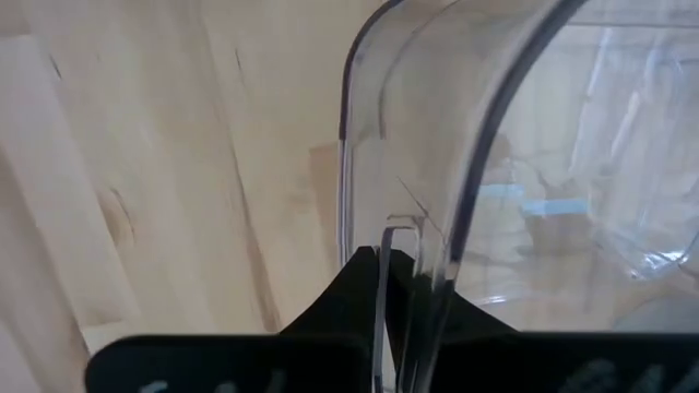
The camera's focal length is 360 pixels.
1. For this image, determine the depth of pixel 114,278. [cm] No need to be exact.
Roughly 24 centimetres from the viewpoint.
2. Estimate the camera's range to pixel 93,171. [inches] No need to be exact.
The camera is 9 inches from pixel 93,171.
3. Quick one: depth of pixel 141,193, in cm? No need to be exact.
Its depth is about 23 centimetres.
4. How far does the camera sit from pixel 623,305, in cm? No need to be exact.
31 centimetres or so.
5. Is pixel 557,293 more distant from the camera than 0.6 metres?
No.
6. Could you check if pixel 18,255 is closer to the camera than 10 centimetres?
No.
